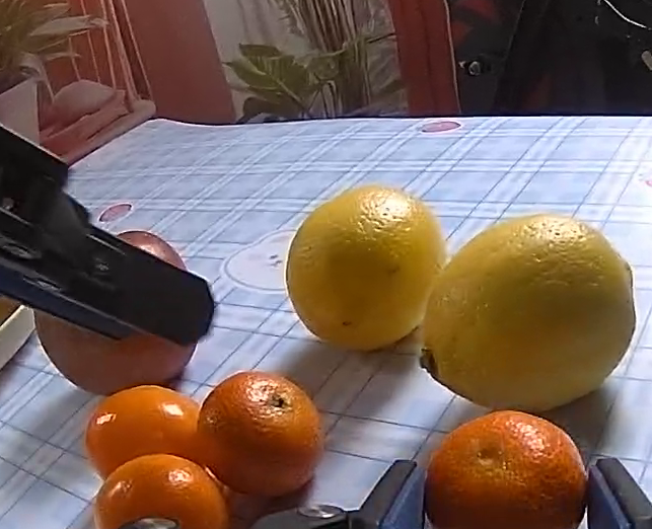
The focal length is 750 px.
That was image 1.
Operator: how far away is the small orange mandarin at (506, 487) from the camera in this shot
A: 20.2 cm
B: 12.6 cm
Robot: B
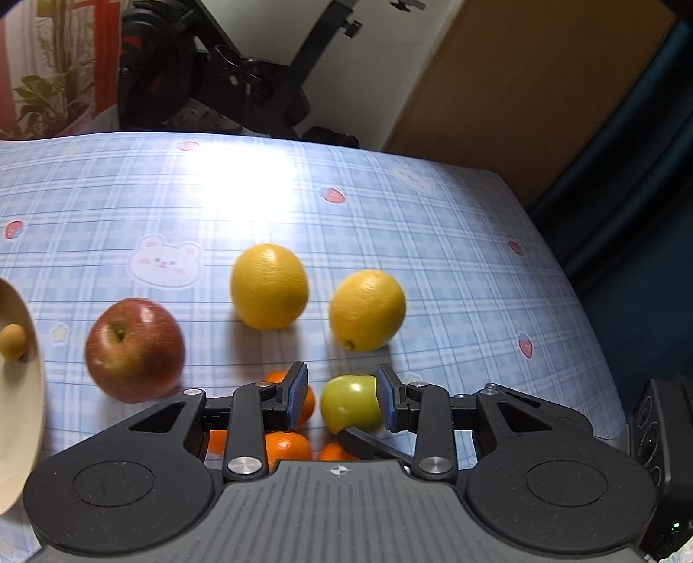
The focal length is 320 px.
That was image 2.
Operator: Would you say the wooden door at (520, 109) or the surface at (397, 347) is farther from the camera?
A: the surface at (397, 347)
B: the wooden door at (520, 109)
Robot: B
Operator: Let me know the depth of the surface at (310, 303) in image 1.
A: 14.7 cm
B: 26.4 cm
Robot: B
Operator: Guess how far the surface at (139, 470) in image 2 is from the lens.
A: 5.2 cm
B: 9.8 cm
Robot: A
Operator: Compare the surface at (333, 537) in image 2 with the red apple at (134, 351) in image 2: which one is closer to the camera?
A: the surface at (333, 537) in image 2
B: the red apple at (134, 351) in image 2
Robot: A
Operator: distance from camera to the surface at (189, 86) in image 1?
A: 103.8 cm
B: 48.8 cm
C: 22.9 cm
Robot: A
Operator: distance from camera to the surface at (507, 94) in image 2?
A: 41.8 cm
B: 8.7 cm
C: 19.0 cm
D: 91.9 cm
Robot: A
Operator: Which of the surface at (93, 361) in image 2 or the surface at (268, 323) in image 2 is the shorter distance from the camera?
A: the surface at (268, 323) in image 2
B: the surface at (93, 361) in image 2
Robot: B
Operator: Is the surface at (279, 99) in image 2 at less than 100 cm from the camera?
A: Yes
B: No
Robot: A
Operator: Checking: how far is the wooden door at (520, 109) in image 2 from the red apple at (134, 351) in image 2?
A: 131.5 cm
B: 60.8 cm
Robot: B
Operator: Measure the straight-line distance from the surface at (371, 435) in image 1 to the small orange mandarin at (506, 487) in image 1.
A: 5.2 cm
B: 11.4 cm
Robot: B
